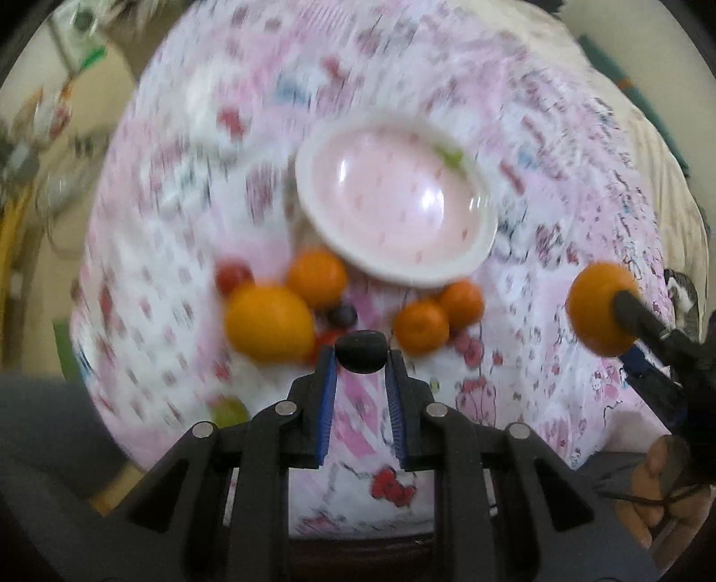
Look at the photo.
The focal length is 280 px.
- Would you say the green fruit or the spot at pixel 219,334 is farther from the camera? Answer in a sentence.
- The spot at pixel 219,334 is deeper.
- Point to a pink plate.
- 394,210
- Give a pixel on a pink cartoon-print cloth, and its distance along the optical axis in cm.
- 537,349, 24.1 cm
